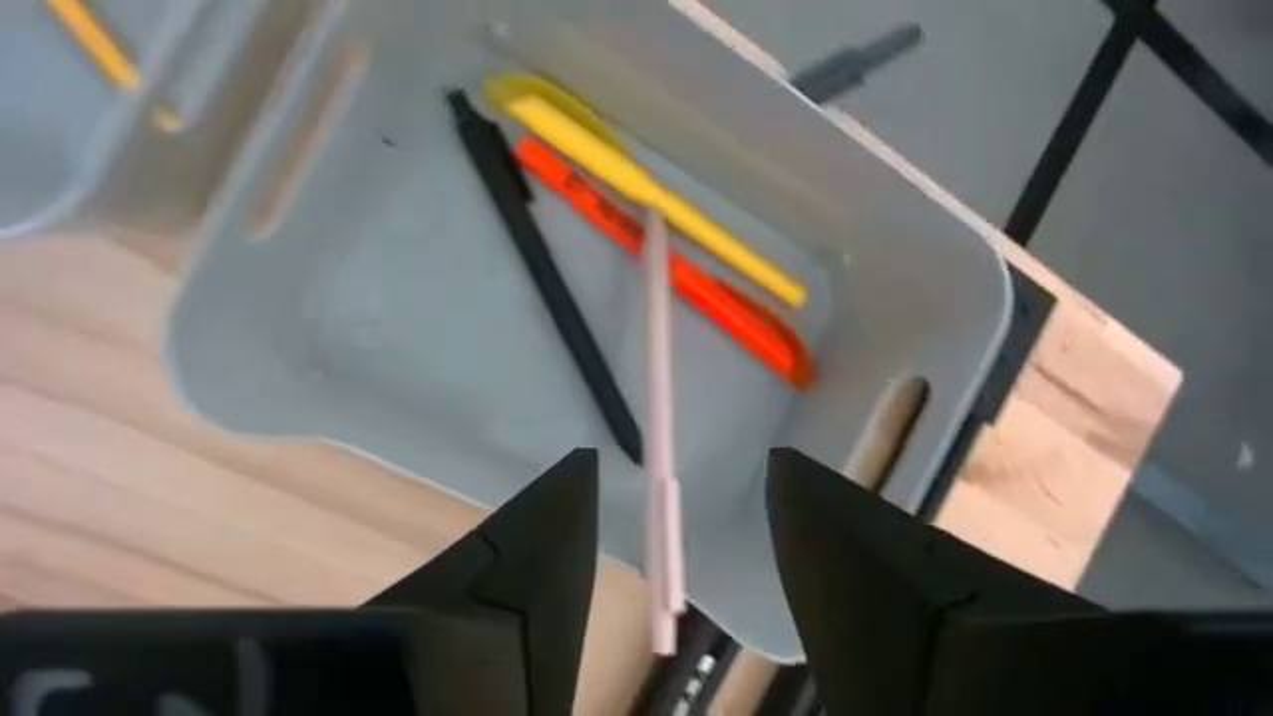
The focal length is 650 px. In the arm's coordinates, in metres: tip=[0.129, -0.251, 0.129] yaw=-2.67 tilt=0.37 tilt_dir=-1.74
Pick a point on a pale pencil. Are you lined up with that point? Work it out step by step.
Pale pencil: pixel (657, 398)
Where the gripper would land: (578, 391)
Gap right in the image ≈ 0.026 m
Gap up in the image ≈ -0.002 m
Image right, in the arm's axes = (cos(yaw), sin(yaw)) = (cos(-2.67), sin(-2.67)) = (-0.891, -0.454)
Image up, in the arm's axes = (-sin(yaw), cos(yaw)) = (0.454, -0.891)
Move = gap right · image right + gap up · image up = 0.026 · (-0.891, -0.454) + (-0.002) · (0.454, -0.891) = (-0.024, -0.010) m
Target = tip + move = (0.129, -0.251) + (-0.024, -0.010) = (0.105, -0.261) m
Distance to move = √((-0.024)² + (-0.010)²) = 0.026 m
Lined up (within 0.02 m)? 0.026 ≥ 0.02, so no
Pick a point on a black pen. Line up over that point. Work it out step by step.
Black pen: pixel (547, 279)
Where the gripper would land: (578, 391)
Gap right in the image ≈ -0.012 m
Gap up in the image ≈ 0.041 m
Image right, in the arm's axes = (cos(yaw), sin(yaw)) = (cos(-2.67), sin(-2.67)) = (-0.891, -0.454)
Image up, in the arm's axes = (-sin(yaw), cos(yaw)) = (0.454, -0.891)
Move = gap right · image right + gap up · image up = -0.012 · (-0.891, -0.454) + 0.041 · (0.454, -0.891) = (0.029, -0.031) m
Target = tip + move = (0.129, -0.251) + (0.029, -0.031) = (0.158, -0.282) m
Distance to move = √(0.029² + (-0.031)²) = 0.042 m
Lined up already (within 0.02 m)? 0.042 ≥ 0.02, so no
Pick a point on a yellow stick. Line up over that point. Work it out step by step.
Yellow stick: pixel (647, 189)
Where the gripper would land: (578, 391)
Gap right in the image ≈ 0.022 m
Gap up in the image ≈ 0.072 m
Image right, in the arm's axes = (cos(yaw), sin(yaw)) = (cos(-2.67), sin(-2.67)) = (-0.891, -0.454)
Image up, in the arm's axes = (-sin(yaw), cos(yaw)) = (0.454, -0.891)
Move = gap right · image right + gap up · image up = 0.022 · (-0.891, -0.454) + 0.072 · (0.454, -0.891) = (0.013, -0.074) m
Target = tip + move = (0.129, -0.251) + (0.013, -0.074) = (0.142, -0.325) m
Distance to move = √(0.013² + (-0.074)²) = 0.075 m
Lined up already (within 0.02 m)? 0.075 ≥ 0.02, so no
